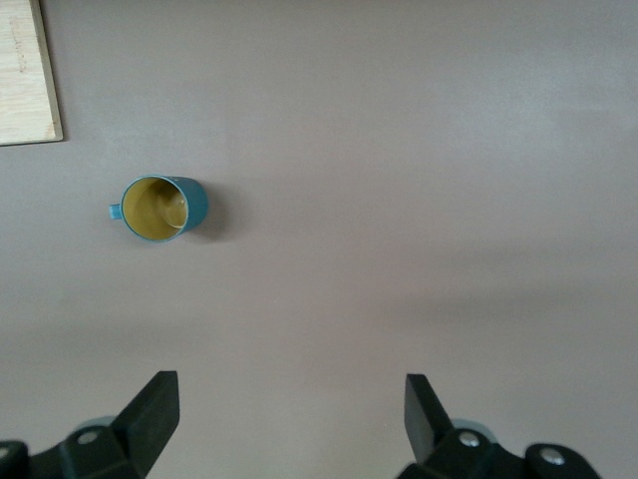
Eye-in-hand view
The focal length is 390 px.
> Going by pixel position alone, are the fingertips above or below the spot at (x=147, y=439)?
above
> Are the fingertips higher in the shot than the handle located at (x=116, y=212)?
no
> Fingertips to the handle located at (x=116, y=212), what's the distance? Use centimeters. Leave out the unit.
40.6
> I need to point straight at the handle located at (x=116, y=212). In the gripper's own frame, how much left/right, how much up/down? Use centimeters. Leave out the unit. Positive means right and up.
-24.0, 5.9
